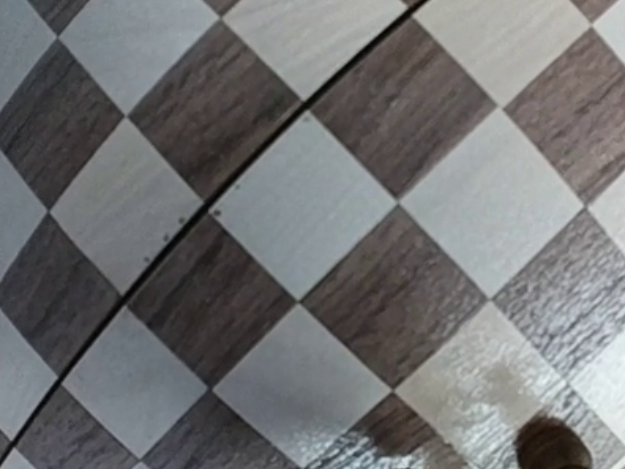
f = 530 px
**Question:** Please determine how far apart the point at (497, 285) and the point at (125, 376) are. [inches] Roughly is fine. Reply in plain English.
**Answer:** Roughly 4 inches in a straight line.

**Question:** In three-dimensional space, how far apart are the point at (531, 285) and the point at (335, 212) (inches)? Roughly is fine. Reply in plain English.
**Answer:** Roughly 2 inches.

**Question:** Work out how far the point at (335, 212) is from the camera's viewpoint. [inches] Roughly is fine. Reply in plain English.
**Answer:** 4 inches from the camera.

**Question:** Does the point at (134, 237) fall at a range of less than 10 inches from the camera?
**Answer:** Yes

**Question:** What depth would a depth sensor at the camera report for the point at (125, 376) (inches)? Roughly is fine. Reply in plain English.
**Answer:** The depth is 5 inches.

